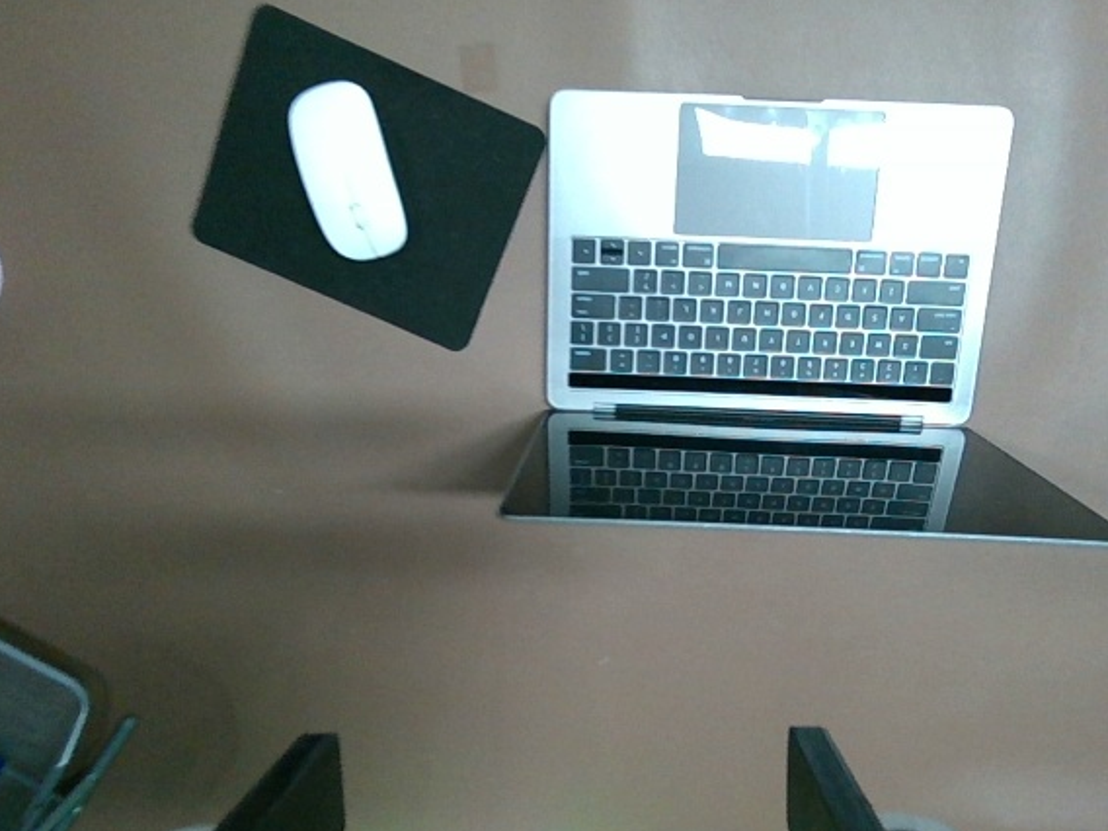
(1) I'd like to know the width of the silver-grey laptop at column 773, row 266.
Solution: Somewhere near 30.3 centimetres.
